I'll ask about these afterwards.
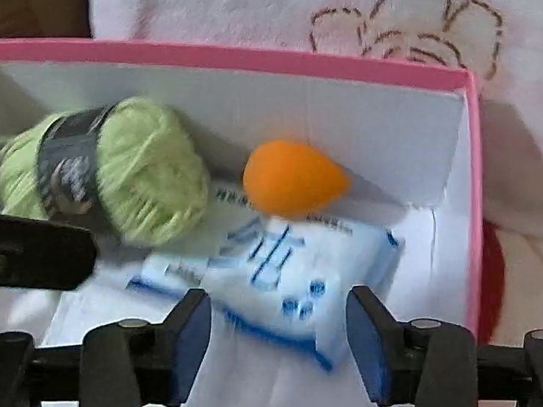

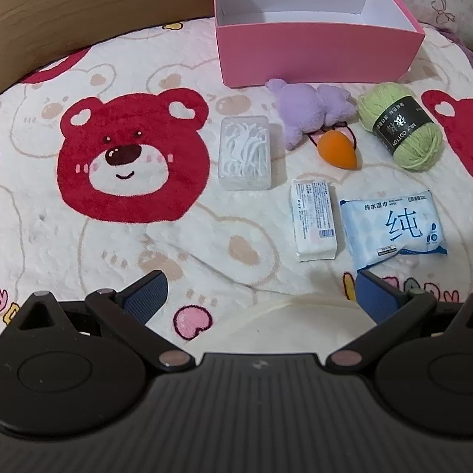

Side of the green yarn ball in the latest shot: right.
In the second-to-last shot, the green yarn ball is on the left.
